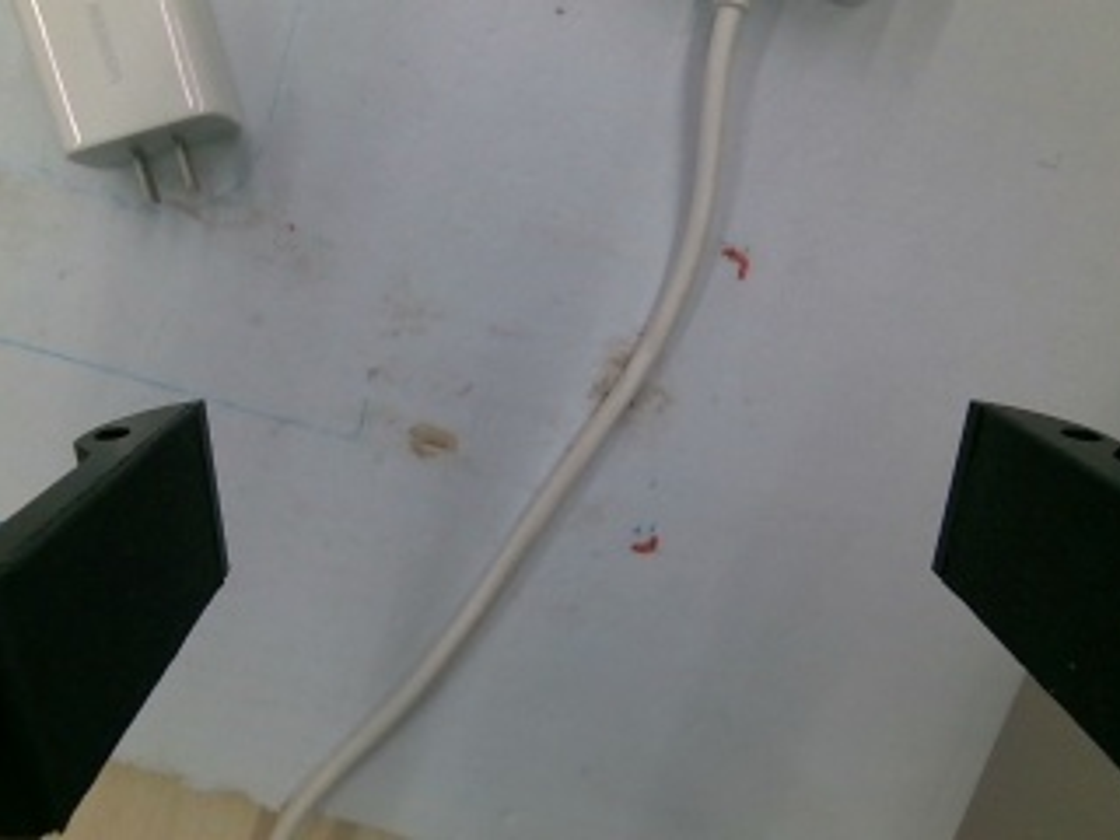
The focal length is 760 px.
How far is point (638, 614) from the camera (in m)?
0.259
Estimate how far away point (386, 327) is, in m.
0.243
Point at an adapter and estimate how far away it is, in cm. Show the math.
Position in the image: (127, 78)
Opposite edges: (52, 111), (224, 62)
Span in pixels = √((224 - 52)² + (111 - 62)²) = 179 px
Physical span ≈ 4.8 cm
Depth = focal length · physical span / span in pixels = 760 · 4.8 / 179 = 20.4 cm
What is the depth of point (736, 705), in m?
0.266
